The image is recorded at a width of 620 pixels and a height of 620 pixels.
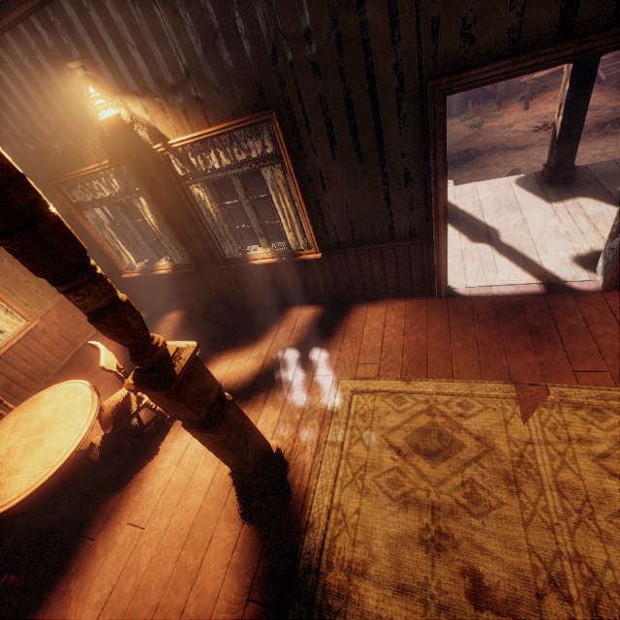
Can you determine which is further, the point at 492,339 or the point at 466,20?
the point at 492,339

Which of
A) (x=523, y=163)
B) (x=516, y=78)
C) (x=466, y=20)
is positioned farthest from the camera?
(x=516, y=78)

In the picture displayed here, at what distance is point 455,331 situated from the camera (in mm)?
3486

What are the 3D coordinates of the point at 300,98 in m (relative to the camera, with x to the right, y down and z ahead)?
(-0.08, -1.94, 2.85)

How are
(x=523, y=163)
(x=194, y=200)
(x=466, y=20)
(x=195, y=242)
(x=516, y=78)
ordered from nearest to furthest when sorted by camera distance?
(x=466, y=20) → (x=194, y=200) → (x=195, y=242) → (x=523, y=163) → (x=516, y=78)

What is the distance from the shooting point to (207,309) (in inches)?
209

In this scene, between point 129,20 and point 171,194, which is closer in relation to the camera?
point 129,20

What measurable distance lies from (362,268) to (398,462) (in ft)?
7.42

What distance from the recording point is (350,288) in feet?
14.0

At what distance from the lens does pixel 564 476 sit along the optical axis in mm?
2256

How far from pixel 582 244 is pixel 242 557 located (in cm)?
502

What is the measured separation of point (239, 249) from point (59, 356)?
378cm

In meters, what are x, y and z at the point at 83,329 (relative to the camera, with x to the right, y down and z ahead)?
(-4.14, 0.36, 5.68)

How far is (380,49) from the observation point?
8.11 feet

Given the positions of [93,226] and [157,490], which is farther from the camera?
[93,226]

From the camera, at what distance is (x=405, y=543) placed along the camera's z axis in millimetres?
2238

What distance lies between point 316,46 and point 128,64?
189 centimetres

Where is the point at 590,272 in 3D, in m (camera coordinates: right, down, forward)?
(3.17, -0.42, 3.51)

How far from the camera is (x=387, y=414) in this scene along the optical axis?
299 cm

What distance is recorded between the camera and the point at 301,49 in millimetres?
2600

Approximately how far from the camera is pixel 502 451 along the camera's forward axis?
8.14 ft

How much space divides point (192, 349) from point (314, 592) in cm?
192

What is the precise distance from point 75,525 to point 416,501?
11.0 feet
